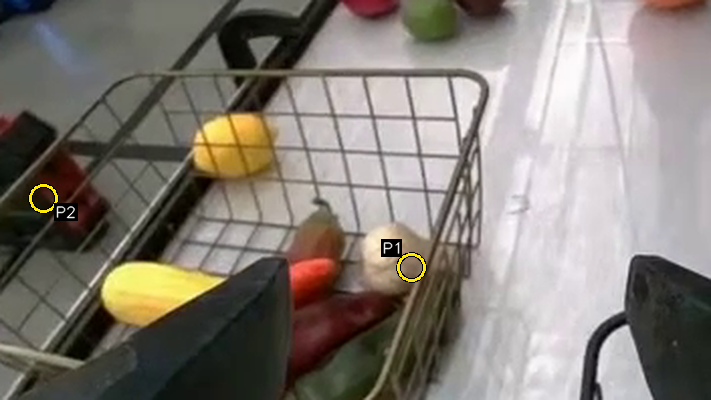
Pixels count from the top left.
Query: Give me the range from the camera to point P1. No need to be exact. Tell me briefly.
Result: Approximately 40 cm.
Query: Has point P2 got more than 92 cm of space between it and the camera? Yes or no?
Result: Yes
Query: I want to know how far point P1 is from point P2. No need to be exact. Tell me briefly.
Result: Looks like 162 cm.
